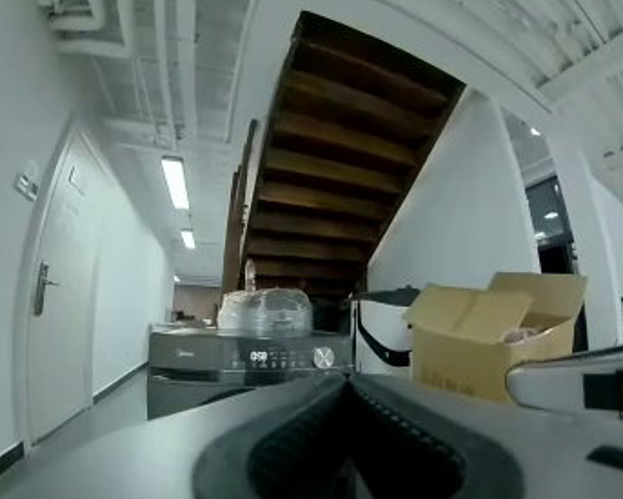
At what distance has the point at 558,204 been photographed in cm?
247.1

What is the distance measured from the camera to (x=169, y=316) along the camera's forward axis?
15.086ft

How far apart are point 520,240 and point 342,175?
1.29 metres

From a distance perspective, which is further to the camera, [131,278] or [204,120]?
[131,278]

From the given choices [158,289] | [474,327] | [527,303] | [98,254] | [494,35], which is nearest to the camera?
[527,303]

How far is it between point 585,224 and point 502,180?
91.5cm

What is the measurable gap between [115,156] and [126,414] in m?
2.32

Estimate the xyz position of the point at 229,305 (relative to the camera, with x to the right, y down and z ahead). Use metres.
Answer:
(-0.511, 0.351, 1.675)

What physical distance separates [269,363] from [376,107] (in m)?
1.69

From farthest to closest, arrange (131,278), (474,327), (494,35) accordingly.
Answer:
(131,278)
(494,35)
(474,327)

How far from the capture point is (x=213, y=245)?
4676mm

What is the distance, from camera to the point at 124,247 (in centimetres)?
285.3

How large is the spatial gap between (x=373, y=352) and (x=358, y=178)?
127.6 centimetres

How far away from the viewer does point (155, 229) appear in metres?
4.04

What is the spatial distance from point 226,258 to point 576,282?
2.52m

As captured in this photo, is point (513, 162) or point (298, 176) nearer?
point (513, 162)

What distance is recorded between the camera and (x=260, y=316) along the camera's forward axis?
5.296 ft

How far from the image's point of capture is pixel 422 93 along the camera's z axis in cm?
161.8

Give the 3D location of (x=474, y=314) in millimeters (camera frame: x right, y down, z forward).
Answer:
(632, 262, 944)

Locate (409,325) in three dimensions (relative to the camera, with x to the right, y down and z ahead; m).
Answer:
(0.616, 0.491, 1.636)

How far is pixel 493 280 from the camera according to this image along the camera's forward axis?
1.41m

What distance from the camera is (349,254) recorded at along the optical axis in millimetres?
2660

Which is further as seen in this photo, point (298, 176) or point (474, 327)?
point (298, 176)
